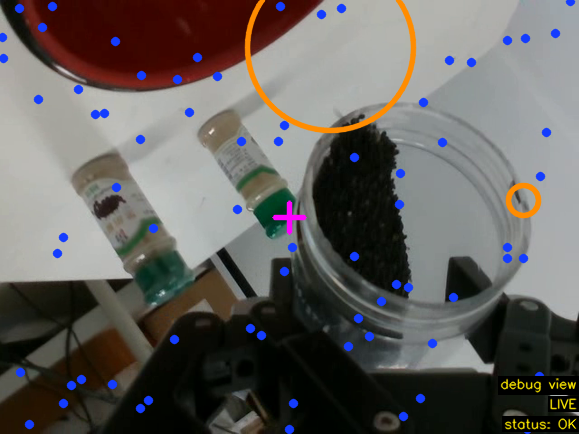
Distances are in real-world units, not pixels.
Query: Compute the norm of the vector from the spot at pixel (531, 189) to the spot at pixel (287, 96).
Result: 72.9 centimetres
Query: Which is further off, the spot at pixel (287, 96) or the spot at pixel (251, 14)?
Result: The spot at pixel (287, 96)
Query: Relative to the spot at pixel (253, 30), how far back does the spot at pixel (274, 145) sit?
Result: 32.5 centimetres
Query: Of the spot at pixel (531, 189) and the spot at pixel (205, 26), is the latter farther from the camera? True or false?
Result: False
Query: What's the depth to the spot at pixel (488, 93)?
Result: 105.1 centimetres
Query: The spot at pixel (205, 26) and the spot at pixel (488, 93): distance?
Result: 92.9 centimetres
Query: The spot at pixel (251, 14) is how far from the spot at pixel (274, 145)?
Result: 32.7 centimetres
